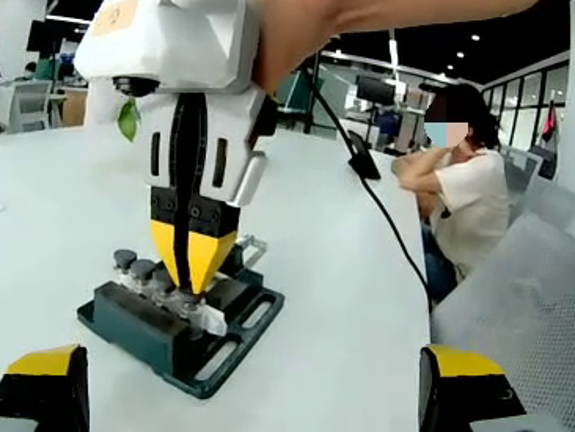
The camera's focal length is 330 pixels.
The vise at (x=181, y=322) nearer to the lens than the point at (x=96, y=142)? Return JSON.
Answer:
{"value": true}
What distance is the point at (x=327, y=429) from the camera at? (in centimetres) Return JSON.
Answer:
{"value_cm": 19.4}
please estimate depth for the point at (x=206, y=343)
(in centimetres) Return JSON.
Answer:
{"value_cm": 23.3}
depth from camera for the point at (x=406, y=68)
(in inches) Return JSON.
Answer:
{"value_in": 227.0}
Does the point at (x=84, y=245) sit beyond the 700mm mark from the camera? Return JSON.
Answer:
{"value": false}
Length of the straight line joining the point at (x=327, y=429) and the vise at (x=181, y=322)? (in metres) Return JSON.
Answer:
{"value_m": 0.126}
